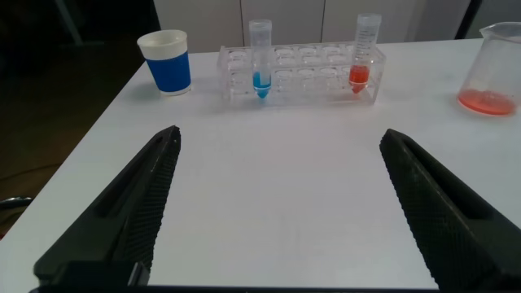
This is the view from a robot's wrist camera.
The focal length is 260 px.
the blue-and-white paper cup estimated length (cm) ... 10.6
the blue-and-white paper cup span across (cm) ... 6.3
